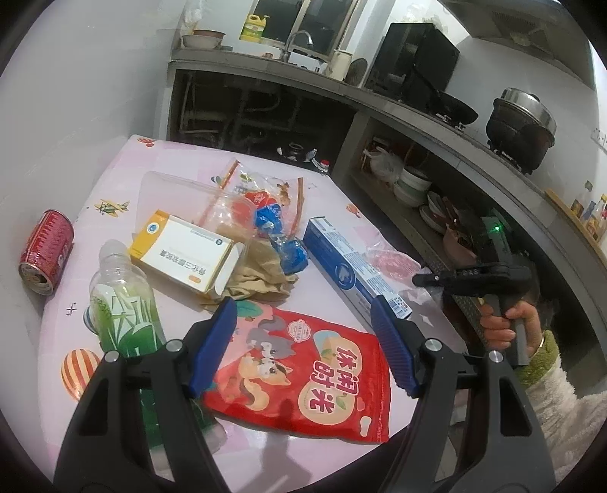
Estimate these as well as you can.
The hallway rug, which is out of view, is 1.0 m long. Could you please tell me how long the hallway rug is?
The hallway rug is 1.0 m long.
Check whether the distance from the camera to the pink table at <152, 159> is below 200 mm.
Nope.
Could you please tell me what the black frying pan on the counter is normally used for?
It is normally used for frying or cooking food.
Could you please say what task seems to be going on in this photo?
Someone seems to be using hand-held grippers to pick up or tidy the items on the table.
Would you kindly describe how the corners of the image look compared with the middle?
The corners are dark, while the middle is bright and clear.
